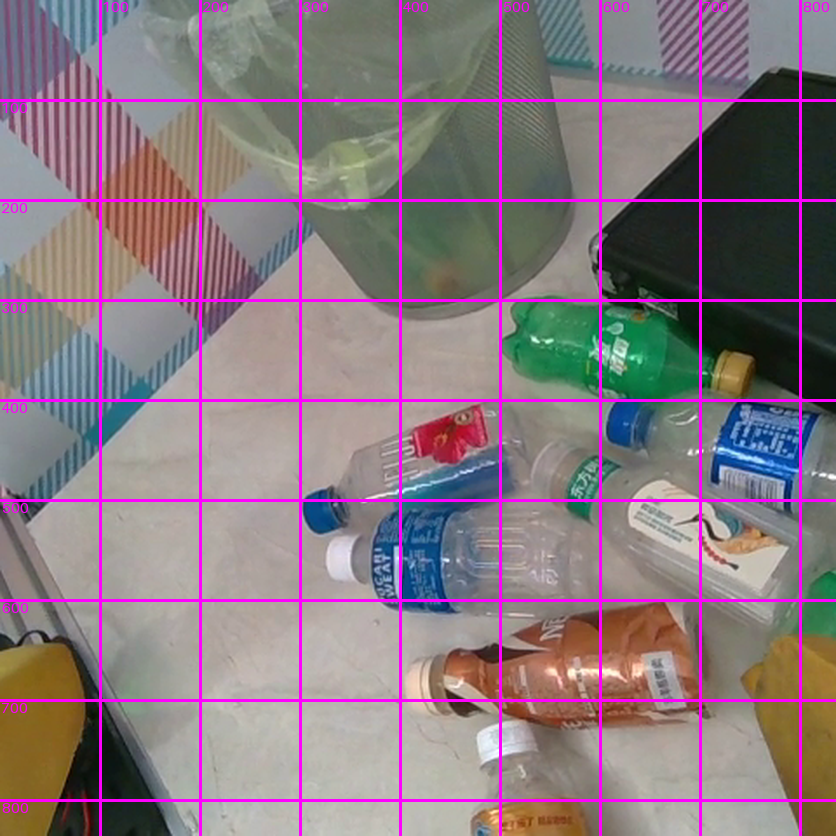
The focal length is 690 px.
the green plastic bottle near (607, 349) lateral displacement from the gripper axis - Right by 12.3 cm
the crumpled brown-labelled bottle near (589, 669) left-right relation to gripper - Right
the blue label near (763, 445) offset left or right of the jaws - Right by 18.5 cm
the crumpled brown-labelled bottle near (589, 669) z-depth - 33.1 cm
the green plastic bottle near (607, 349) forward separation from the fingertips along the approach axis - 33.9 cm
